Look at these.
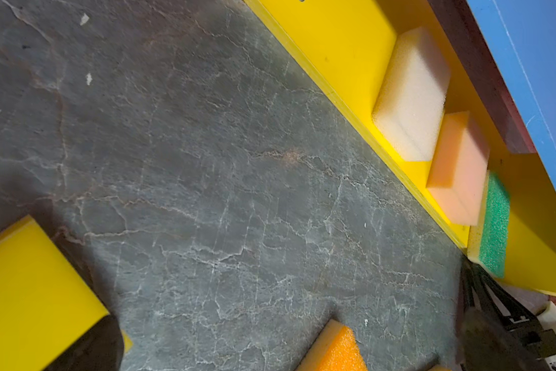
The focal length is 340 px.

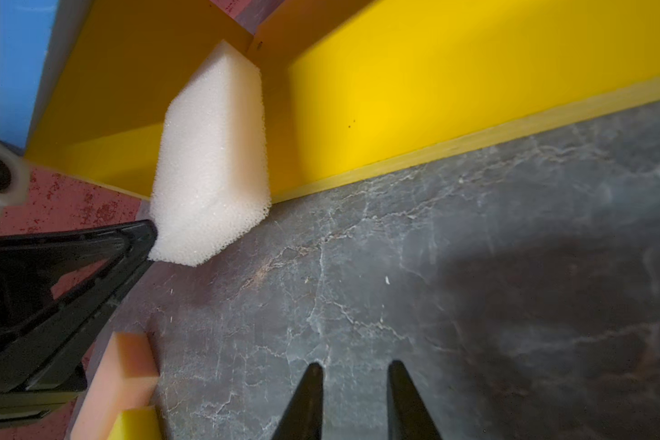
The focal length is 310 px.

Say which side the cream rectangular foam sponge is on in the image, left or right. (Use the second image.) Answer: Left.
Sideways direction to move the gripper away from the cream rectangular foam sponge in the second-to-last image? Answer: Left.
